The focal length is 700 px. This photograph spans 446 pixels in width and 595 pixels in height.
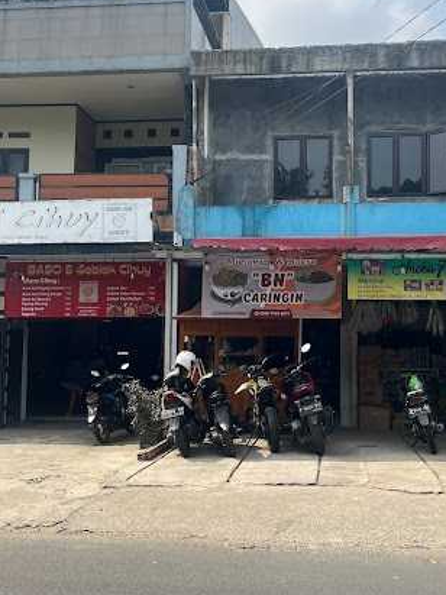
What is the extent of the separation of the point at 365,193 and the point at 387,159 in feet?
2.85

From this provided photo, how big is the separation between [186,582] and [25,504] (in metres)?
3.24

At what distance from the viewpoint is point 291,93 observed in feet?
48.7

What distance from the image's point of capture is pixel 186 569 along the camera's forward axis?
540cm

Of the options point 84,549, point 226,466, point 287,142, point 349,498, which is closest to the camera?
point 84,549

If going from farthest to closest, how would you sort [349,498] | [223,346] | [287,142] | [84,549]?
1. [287,142]
2. [223,346]
3. [349,498]
4. [84,549]

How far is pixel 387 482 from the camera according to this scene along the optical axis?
8248mm

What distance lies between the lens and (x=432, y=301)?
1169cm

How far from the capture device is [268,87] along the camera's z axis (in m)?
14.9

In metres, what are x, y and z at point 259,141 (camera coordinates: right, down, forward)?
(0.80, -3.34, 14.97)

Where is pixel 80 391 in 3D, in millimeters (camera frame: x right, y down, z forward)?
(-2958, 1961, 14971)

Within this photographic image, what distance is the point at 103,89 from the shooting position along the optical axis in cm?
1577

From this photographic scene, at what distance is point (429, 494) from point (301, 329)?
16.8 feet

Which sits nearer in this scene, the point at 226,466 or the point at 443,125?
the point at 226,466

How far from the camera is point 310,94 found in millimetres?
14734

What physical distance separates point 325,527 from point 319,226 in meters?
7.77

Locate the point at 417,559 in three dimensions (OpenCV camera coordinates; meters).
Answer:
(1.56, 2.10, 5.54)

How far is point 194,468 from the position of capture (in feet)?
30.6

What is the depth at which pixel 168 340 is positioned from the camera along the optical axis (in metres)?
11.8

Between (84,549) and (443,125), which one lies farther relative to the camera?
(443,125)

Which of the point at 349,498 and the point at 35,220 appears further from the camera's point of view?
the point at 35,220

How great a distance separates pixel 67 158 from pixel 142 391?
7.24 metres

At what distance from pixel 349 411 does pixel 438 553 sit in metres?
7.86
